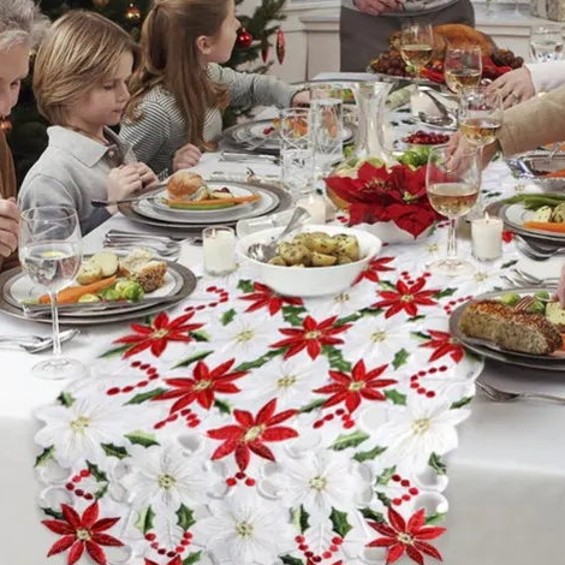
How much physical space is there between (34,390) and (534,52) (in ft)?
6.62

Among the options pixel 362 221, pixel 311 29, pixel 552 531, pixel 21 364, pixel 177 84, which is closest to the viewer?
pixel 552 531

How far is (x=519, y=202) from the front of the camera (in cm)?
250

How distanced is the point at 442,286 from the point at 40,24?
1.20 metres

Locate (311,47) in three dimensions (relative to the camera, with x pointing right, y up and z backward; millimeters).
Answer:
(124, 985, -5991)

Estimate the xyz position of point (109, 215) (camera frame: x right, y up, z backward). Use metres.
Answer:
(-0.33, 0.13, -2.75)

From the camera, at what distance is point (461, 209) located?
2.16m

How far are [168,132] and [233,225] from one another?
872 mm

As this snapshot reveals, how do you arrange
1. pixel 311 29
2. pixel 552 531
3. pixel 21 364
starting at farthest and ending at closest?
pixel 311 29 > pixel 21 364 > pixel 552 531

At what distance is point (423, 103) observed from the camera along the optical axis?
134 inches

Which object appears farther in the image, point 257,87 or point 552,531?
point 257,87

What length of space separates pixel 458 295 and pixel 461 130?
39 centimetres

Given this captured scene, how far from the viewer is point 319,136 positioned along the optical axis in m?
2.66

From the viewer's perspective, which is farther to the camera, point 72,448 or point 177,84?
point 177,84

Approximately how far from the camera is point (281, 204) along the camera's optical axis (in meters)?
2.58

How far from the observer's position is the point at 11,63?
2.25 meters

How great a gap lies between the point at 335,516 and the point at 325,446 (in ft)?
0.27

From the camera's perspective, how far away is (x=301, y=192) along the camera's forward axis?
2.61 m

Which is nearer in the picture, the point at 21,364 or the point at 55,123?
the point at 21,364

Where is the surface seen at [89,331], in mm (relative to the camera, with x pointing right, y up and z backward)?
(-265, -67, -1956)

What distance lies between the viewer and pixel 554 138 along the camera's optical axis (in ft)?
9.18

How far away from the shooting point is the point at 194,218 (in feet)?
8.13

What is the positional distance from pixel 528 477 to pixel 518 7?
4601 mm
